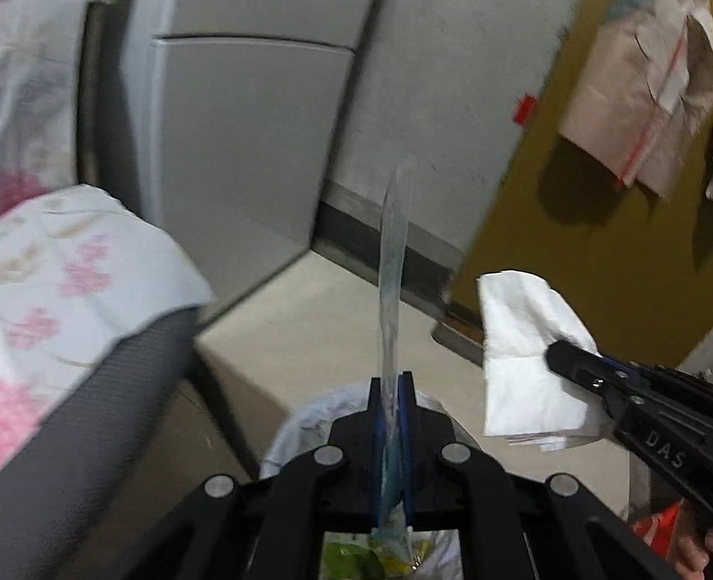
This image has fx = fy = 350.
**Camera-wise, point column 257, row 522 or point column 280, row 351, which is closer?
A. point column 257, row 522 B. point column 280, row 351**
A.

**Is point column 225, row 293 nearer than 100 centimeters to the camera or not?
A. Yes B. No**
A.

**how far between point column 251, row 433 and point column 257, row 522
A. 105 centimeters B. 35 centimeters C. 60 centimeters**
C.

